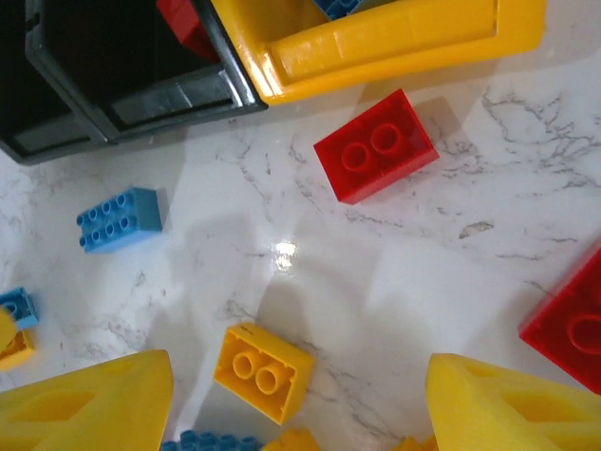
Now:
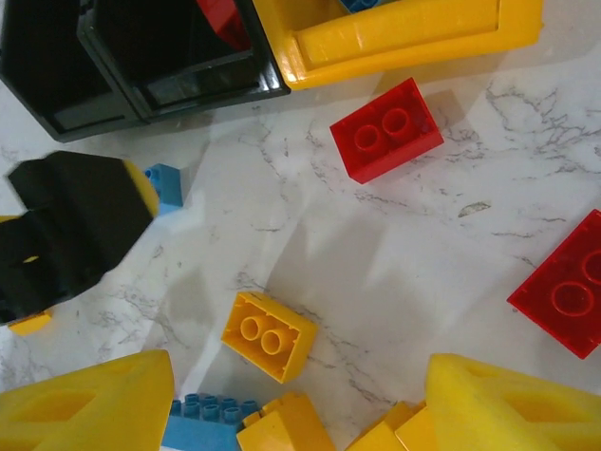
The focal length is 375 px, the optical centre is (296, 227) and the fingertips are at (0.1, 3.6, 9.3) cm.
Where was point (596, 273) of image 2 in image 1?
out of view
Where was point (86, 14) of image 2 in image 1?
[34, 31]
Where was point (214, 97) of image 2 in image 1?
[184, 115]
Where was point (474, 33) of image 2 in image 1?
[469, 39]
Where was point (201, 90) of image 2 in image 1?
[170, 108]
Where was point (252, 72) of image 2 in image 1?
[223, 88]
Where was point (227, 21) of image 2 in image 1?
[192, 31]
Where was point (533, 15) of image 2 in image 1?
[534, 18]
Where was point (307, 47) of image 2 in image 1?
[283, 60]
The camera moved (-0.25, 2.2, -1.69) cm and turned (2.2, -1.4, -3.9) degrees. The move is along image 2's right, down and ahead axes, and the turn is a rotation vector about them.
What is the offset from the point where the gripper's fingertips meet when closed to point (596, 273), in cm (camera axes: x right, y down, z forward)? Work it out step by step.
Match in image 1: out of view, so can't triangulate
Depth ≈ 14.0 cm
Right of the camera = (x − centre x) × depth / focal length = (596 − 296) × 14.0 / 375 = 11.2 cm
Down from the camera = (y − centre y) × depth / focal length = (273 − 227) × 14.0 / 375 = 1.7 cm
From the fingertips = (right, down, depth) − fingertips = (11.2, 1.7, 14.0) − (0.1, 3.6, 9.3) = (11.1, -1.9, 4.7) cm
Would the fingertips close on that exact spot? no
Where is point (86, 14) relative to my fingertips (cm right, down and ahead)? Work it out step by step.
Match in image 1: (34, 31)
Lens distortion: small
With the camera's turn undone = (34, 31) rotated by (-2.2, 1.4, 3.9) degrees = (65, 36)
Parallax in y = 36 − 14 = 22 px
Pixels from centre = 36 − 227 = -191 px
Depth = (focal length × move down − pixels from centre × move ahead) / parallax = (375 × 2.2 − (-191) × (-1.69)) / 22 = (825 − 322.79) / 22 = 502.21 / 22 = 22.8 cm
Right of the camera ≈ -12.9 cm
Down from the camera ≈ -13.1 cm
From the fingertips = (right, down, depth) − fingertips = (-12.9, -13.1, 22.8) − (0.1, 3.6, 9.3) = (-13.0, -16.7, 13.5) cm
Would the fingertips close on that exact spot? no
